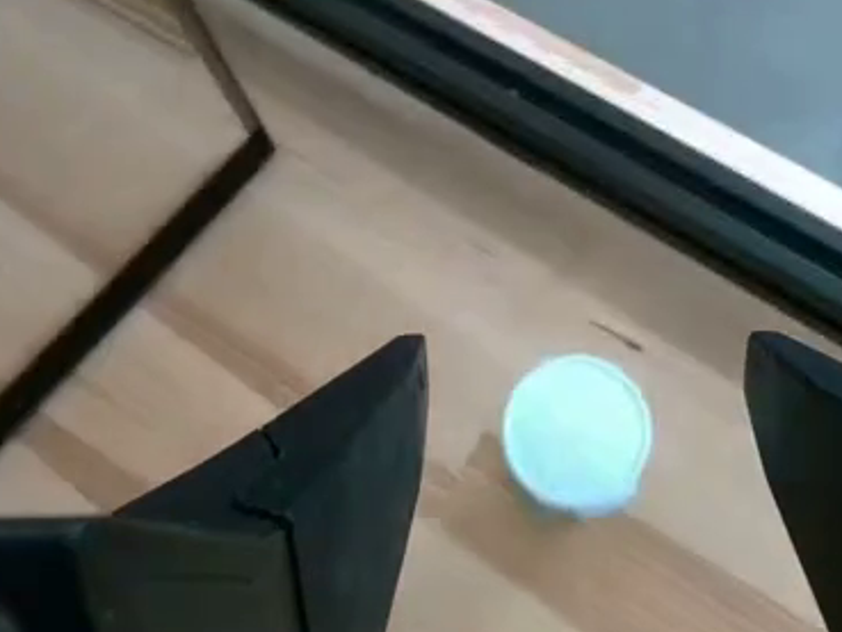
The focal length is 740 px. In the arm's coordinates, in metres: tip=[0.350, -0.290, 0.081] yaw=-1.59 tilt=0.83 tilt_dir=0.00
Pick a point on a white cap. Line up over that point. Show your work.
White cap: at (576, 414)
Going straight down, the gripper lands at: (591, 399)
Offset right in the image ≈ -0.003 m
Offset up in the image ≈ -0.003 m
Image right, in the arm's axes = (cos(yaw), sin(yaw)) = (cos(-1.59), sin(-1.59)) = (-0.019, -1.000)
Image up, in the arm's axes = (-sin(yaw), cos(yaw)) = (1.000, -0.019)
Move = offset right × image right + offset up × image up = -0.003 × (-0.019, -1.000) + (-0.003) × (1.000, -0.019) = (-0.003, 0.003) m
New position = tip + move = (0.350, -0.290) + (-0.003, 0.003) = (0.347, -0.287) m
Distance to move = √((-0.003)² + 0.003²) = 0.004 m
Lined up to begin with (within 0.02 m)? 0.004 < 0.02, so yes
